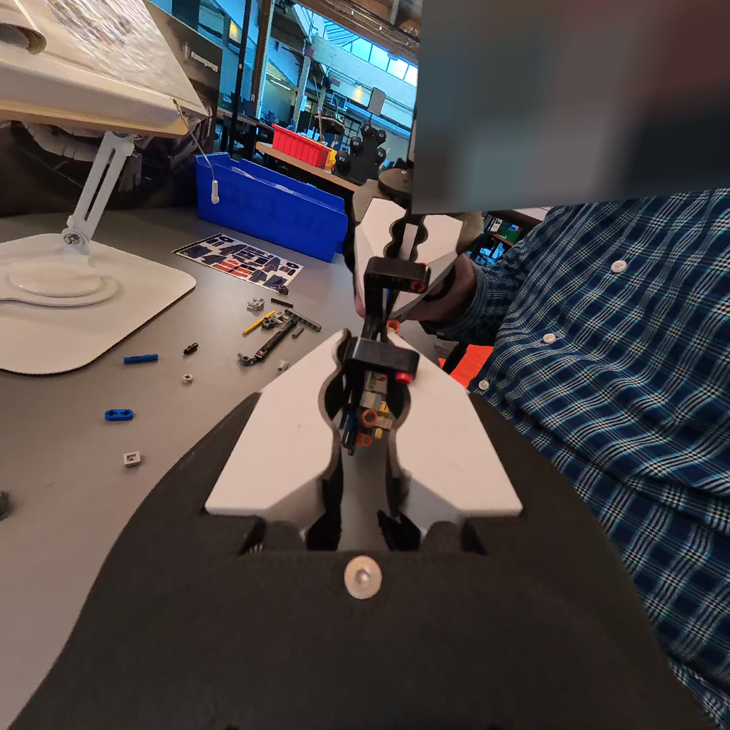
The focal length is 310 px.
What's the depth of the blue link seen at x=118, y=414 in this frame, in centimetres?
21.1 cm.

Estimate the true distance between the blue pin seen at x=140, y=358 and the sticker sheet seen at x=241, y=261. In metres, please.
0.293 m.

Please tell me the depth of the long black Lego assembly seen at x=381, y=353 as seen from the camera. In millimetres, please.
103 mm.

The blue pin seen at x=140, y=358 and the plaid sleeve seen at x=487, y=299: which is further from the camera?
The plaid sleeve.

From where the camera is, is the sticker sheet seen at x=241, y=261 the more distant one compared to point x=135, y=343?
Yes.

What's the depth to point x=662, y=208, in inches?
9.3 in.

